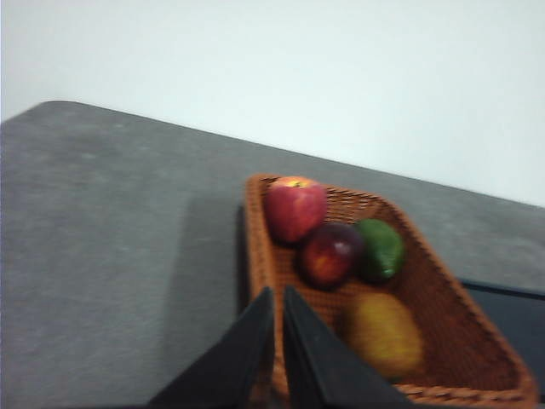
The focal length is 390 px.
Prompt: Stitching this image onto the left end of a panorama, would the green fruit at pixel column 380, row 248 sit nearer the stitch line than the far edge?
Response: yes

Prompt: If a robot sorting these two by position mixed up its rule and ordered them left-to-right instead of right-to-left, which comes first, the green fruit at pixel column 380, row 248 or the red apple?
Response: the red apple

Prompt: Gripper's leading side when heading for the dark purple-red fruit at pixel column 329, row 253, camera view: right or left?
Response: right

